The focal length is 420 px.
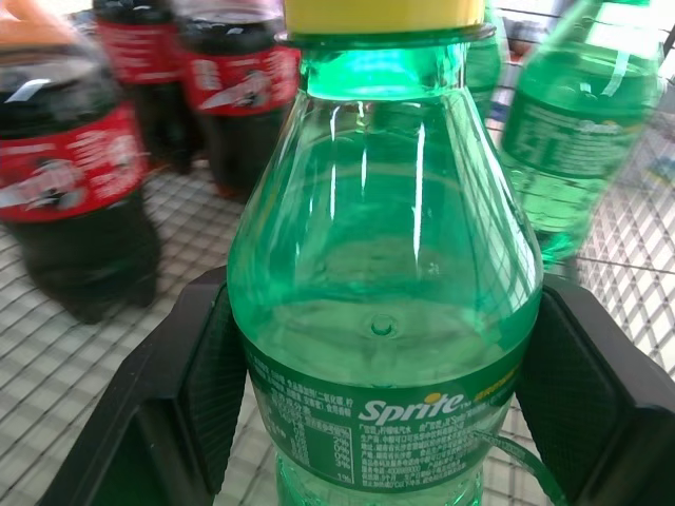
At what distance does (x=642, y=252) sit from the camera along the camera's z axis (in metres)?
0.284

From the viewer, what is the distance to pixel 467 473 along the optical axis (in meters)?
0.080

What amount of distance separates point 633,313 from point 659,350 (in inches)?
1.03

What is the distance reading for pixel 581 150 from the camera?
7.60 inches

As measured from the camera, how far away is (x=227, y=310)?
0.074 m

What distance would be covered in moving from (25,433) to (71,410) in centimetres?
1.7

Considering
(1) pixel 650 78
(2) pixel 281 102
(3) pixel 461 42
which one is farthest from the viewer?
(2) pixel 281 102

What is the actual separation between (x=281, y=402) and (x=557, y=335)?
0.048 m

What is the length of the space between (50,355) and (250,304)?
0.187 metres

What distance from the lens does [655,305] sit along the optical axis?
24.6cm

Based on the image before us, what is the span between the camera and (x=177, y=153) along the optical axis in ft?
0.950

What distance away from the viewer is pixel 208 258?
0.256m

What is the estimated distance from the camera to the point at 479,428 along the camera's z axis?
0.071 metres

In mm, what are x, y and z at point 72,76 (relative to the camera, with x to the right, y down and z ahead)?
(-96, -64, 151)

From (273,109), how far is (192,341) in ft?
0.678

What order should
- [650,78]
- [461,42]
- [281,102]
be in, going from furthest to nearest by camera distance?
[281,102] → [650,78] → [461,42]

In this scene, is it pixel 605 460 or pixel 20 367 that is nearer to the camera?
pixel 605 460

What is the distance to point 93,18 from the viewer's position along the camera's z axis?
0.761 feet

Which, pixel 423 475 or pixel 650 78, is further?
pixel 650 78

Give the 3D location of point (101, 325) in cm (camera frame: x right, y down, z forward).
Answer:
(-12.1, 3.9, 21.5)

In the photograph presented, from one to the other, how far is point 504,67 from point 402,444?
0.207 metres

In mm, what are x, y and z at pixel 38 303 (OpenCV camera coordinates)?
(-163, 29, 226)

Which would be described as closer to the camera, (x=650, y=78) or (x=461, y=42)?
(x=461, y=42)
